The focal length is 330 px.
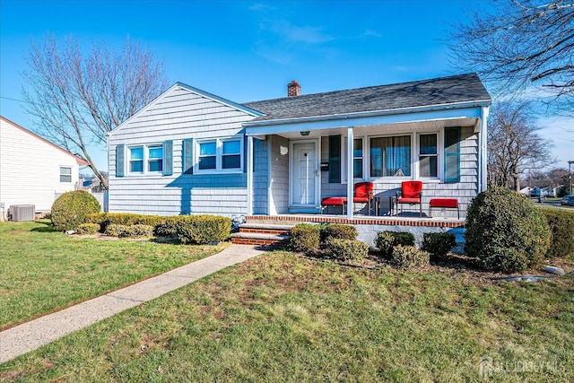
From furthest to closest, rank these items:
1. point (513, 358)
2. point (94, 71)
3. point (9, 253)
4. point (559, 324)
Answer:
point (94, 71) → point (9, 253) → point (559, 324) → point (513, 358)

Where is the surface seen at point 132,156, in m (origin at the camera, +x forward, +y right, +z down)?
(12.23, -5.65, -1.28)

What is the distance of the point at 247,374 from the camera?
2.67 metres

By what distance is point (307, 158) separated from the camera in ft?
34.2

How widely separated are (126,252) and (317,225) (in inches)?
170

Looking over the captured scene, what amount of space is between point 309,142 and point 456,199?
4.42 metres

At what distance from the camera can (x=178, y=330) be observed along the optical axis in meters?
3.49

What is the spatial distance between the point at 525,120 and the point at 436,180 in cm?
2032

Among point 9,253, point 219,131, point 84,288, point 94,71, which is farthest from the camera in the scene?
point 94,71

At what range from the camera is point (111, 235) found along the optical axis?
10055mm

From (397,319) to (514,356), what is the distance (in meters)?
1.08

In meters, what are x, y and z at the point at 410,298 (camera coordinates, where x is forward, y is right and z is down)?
(4.35, 1.60, 1.39)

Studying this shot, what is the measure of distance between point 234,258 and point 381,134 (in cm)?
554

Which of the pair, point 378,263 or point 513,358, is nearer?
point 513,358

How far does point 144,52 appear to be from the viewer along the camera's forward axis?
20953mm

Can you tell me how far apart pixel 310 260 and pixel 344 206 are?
3601 mm

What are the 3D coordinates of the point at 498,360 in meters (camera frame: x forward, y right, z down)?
(2.89, 1.82, 1.46)

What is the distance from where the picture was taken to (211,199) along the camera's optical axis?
10.7 meters

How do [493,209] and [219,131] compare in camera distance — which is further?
[219,131]

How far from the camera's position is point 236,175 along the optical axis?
10.4 meters

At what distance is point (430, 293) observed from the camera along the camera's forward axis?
14.7ft

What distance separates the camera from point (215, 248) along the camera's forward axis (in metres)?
7.87

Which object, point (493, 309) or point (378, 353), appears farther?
point (493, 309)
